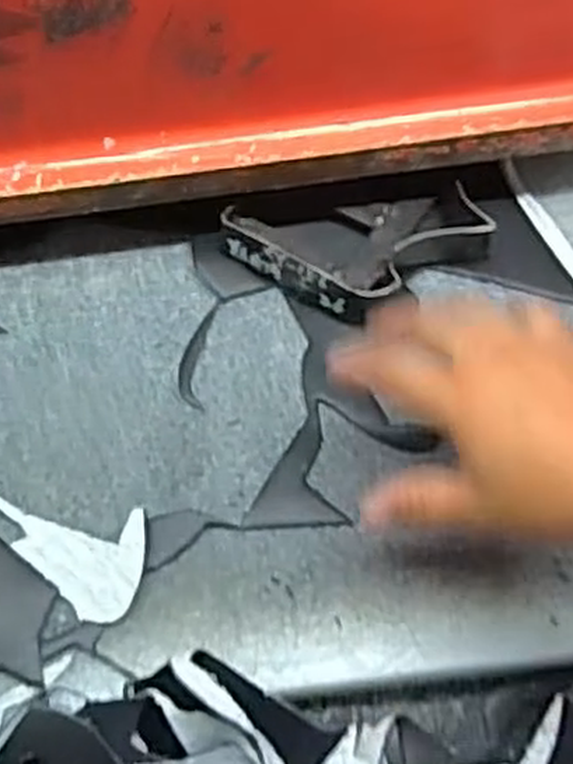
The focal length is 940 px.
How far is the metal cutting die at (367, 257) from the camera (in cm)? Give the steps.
Endpoints: (227, 256), (497, 226)
Physical span ~ 15.8 cm
Apparent span = sqrt((497 - 227)**2 + (256 - 226)**2) = 272 px
Distance = focal length * physical span / apparent span = 940 * 15.8 / 272 = 54.6 cm
